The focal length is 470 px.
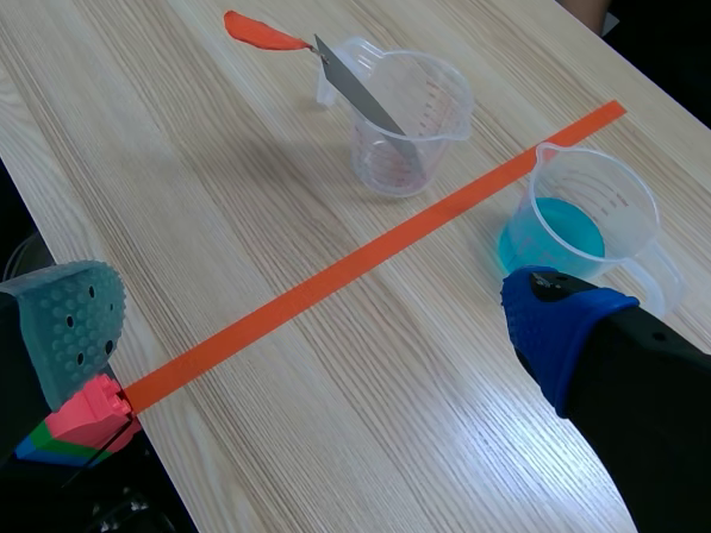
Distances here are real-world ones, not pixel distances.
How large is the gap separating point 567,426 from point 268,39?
0.330 meters

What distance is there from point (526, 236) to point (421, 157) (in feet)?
0.313

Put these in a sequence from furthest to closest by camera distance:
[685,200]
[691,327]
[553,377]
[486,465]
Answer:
[685,200] > [691,327] > [486,465] > [553,377]

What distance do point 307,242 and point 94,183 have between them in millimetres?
181

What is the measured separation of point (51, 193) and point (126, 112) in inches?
3.86

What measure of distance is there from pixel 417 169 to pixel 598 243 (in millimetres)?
157

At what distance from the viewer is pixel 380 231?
15.38 inches

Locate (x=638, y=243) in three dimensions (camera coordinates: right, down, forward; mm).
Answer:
(198, -16, 321)

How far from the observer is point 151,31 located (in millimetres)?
459

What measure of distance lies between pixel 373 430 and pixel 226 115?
0.300 metres

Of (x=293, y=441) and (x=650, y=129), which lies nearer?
(x=293, y=441)

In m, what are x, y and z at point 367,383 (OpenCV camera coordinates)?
(0.009, 0.084, 0.334)

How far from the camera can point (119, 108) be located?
415 mm

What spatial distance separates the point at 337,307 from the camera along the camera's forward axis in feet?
1.172

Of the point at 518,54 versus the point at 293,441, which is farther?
the point at 518,54

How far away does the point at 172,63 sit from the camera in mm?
444

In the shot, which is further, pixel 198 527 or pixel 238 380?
pixel 238 380

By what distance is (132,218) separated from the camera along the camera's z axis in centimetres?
37.0

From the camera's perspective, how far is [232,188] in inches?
15.43

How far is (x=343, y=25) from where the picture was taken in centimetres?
49.4

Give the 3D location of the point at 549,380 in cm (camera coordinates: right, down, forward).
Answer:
(4.1, 2.4, 9.7)

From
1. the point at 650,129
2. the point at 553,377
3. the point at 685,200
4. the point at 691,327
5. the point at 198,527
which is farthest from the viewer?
the point at 650,129

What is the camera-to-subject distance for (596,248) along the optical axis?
1.216 feet
